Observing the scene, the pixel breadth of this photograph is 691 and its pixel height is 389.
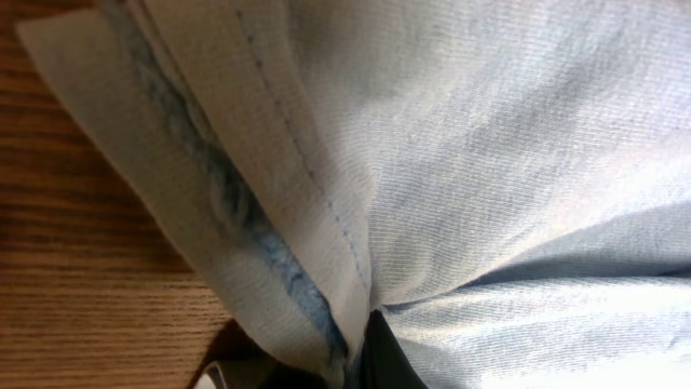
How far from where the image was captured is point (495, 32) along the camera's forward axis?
0.07 m

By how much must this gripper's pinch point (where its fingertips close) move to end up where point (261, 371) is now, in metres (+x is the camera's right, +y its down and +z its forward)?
(-0.023, 0.015, 0.001)

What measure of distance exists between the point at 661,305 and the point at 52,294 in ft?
0.59

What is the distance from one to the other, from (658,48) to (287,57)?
2.99 inches

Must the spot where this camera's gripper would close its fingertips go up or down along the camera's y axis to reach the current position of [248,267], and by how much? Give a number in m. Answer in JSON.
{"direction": "up", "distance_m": 0.017}

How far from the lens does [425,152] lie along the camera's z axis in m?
0.08

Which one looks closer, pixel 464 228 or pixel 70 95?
pixel 70 95

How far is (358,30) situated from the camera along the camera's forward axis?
0.06m

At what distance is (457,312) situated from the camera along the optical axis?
0.344ft

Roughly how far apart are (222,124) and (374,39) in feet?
0.10

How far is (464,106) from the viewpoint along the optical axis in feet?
0.24

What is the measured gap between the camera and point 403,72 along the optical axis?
0.07 m

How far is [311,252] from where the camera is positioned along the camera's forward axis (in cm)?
8.1

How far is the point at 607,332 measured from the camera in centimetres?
12.2

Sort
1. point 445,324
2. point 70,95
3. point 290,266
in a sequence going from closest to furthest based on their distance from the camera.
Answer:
1. point 70,95
2. point 290,266
3. point 445,324

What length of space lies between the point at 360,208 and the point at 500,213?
36 mm

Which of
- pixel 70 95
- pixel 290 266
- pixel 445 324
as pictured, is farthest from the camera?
pixel 445 324

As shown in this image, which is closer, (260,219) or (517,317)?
(260,219)

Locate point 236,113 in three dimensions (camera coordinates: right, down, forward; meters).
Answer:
(-0.020, -0.015, 0.065)

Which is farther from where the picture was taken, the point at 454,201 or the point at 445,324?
the point at 445,324

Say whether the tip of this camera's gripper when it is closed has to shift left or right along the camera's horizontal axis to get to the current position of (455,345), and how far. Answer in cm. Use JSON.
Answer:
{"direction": "right", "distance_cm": 3.6}

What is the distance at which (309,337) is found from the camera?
7.3 cm

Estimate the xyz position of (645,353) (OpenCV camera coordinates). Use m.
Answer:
(0.112, 0.059, 0.130)

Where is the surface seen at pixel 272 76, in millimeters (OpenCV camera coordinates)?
(-13, -22, 63)

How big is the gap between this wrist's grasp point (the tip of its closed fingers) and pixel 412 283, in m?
0.02

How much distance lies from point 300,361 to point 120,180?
49 millimetres
